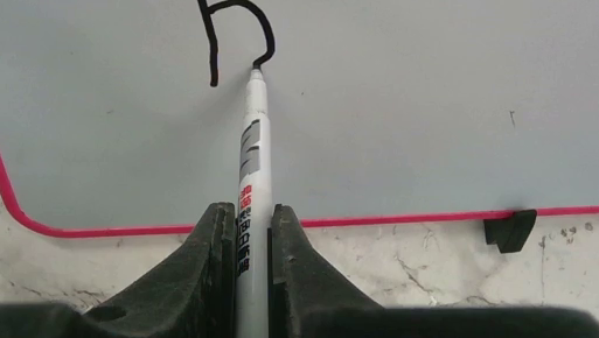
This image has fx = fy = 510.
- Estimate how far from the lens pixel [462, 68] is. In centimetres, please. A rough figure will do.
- Its depth is about 22 cm.
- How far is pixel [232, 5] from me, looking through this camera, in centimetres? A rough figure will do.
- Around 18 cm.
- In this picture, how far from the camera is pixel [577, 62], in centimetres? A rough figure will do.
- About 23 cm.
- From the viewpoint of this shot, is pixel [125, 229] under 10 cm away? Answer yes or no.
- No.
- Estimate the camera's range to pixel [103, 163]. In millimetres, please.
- 222 mm from the camera.
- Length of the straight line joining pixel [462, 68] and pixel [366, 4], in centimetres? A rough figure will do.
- I get 6 cm.
